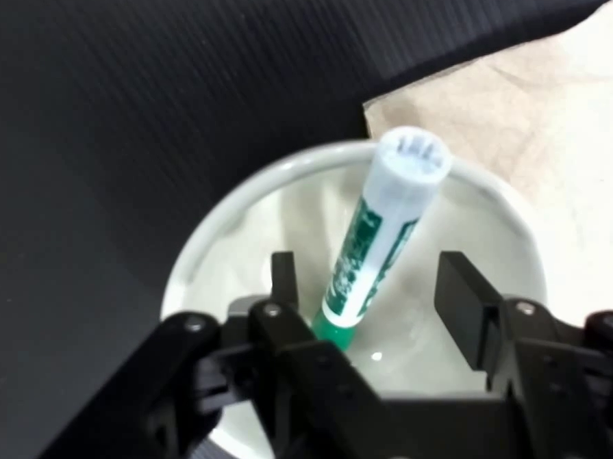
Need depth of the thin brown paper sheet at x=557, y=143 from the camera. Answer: It's 212 mm away.
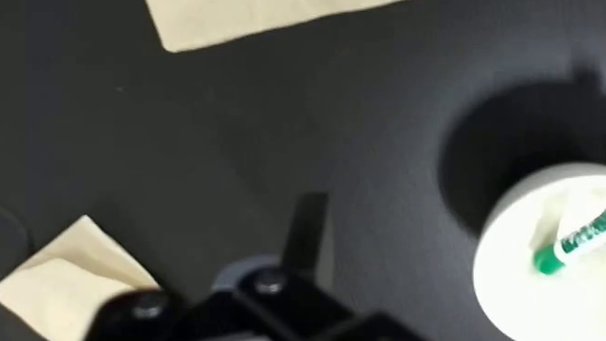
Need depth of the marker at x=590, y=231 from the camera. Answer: It's 381 mm away.
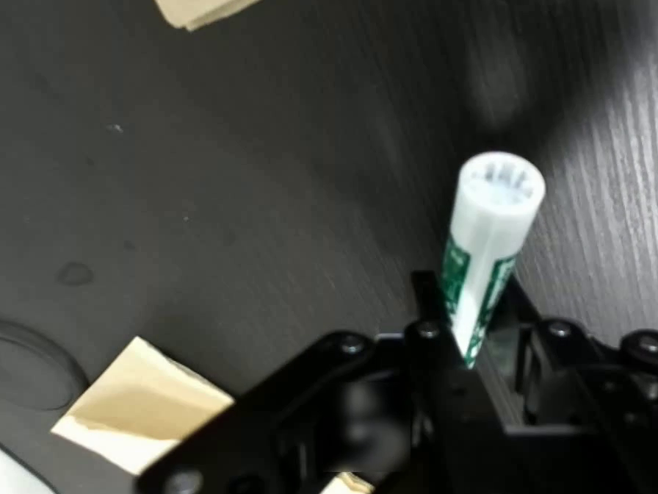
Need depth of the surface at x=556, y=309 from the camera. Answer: It's 187 mm away.
